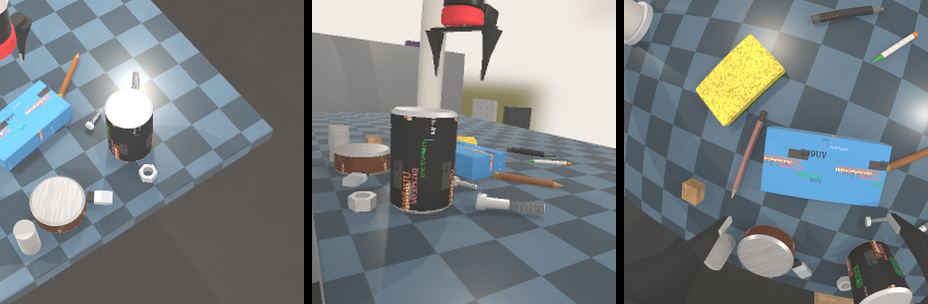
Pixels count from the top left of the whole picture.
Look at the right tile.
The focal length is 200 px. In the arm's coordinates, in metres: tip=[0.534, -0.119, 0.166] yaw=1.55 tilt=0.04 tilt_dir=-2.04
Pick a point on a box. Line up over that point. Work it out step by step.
Box: at (824, 167)
Going straight down, the gripper lands at: (812, 169)
Error right in the image ≈ 0.013 m
Error up in the image ≈ 0.002 m
Image right, in the arm's axes = (cos(yaw), sin(yaw)) = (cos(1.55), sin(1.55)) = (0.021, 1.000)
Image up, in the arm's axes = (-sin(yaw), cos(yaw)) = (-1.000, 0.021)
Move = error right × image right + error up × image up = 0.013 × (0.021, 1.000) + 0.002 × (-1.000, 0.021) = (-0.002, 0.013) m
New position = tip + move = (0.534, -0.119) + (-0.002, 0.013) = (0.532, -0.106) m
Distance to move = √((-0.002)² + 0.013²) = 0.013 m
Lined up already (within 0.02 m)? 0.013 < 0.02, so yes
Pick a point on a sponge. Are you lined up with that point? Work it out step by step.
Sponge: at (739, 80)
Going straight down, the gripper lands at: (812, 169)
Error right in the image ≈ -0.087 m
Error up in the image ≈ 0.106 m
Image right, in the arm's axes = (cos(yaw), sin(yaw)) = (cos(1.55), sin(1.55)) = (0.021, 1.000)
Image up, in the arm's axes = (-sin(yaw), cos(yaw)) = (-1.000, 0.021)
Move = error right × image right + error up × image up = -0.087 × (0.021, 1.000) + 0.106 × (-1.000, 0.021) = (-0.108, -0.085) m
New position = tip + move = (0.534, -0.119) + (-0.108, -0.085) = (0.426, -0.204) m
Distance to move = √((-0.108)² + (-0.085)²) = 0.137 m
Lined up (within 0.02 m)? 0.137 ≥ 0.02, so no
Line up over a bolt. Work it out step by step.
Bolt: at (870, 220)
Going straight down, the gripper lands at: (812, 169)
Error right in the image ≈ 0.080 m
Error up in the image ≈ -0.084 m
Image right, in the arm's axes = (cos(yaw), sin(yaw)) = (cos(1.55), sin(1.55)) = (0.021, 1.000)
Image up, in the arm's axes = (-sin(yaw), cos(yaw)) = (-1.000, 0.021)
Move = error right × image right + error up × image up = 0.080 × (0.021, 1.000) + (-0.084) × (-1.000, 0.021) = (0.086, 0.078) m
New position = tip + move = (0.534, -0.119) + (0.086, 0.078) = (0.620, -0.041) m
Distance to move = √(0.086² + 0.078²) = 0.116 m
Lined up already (within 0.02 m)? 0.116 ≥ 0.02, so no
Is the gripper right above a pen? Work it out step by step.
Pen: at (913, 157)
Going straight down, the gripper lands at: (812, 169)
Error right in the image ≈ 0.139 m
Error up in the image ≈ 0.004 m
Image right, in the arm's axes = (cos(yaw), sin(yaw)) = (cos(1.55), sin(1.55)) = (0.021, 1.000)
Image up, in the arm's axes = (-sin(yaw), cos(yaw)) = (-1.000, 0.021)
Move = error right × image right + error up × image up = 0.139 × (0.021, 1.000) + 0.004 × (-1.000, 0.021) = (-0.001, 0.139) m
New position = tip + move = (0.534, -0.119) + (-0.001, 0.139) = (0.533, 0.020) m
Distance to move = √((-0.001)² + 0.139²) = 0.139 m
Lined up (within 0.02 m)? 0.139 ≥ 0.02, so no
